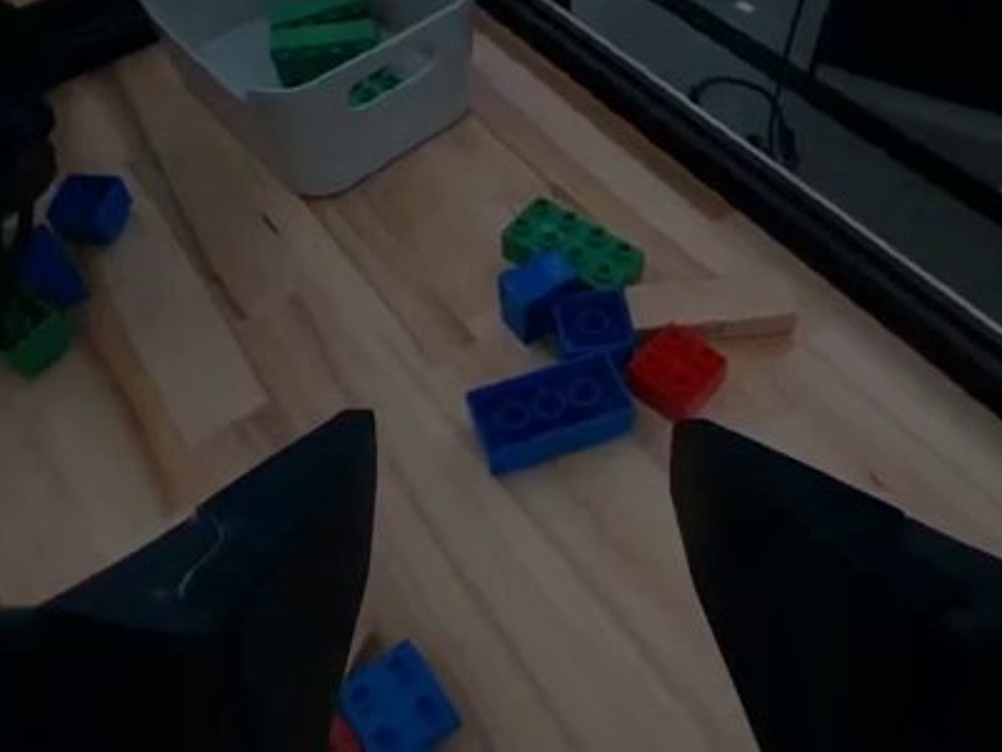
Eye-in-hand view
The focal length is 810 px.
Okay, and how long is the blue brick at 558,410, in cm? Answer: 7 cm.
